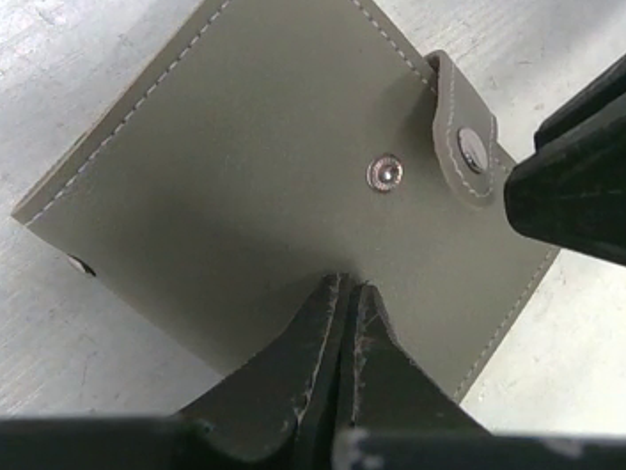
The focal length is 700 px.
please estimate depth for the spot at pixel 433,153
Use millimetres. 153
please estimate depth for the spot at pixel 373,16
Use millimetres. 143
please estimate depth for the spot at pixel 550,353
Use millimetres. 196
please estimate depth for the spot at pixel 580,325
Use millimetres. 199
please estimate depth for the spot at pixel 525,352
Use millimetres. 192
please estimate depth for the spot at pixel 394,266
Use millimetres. 155
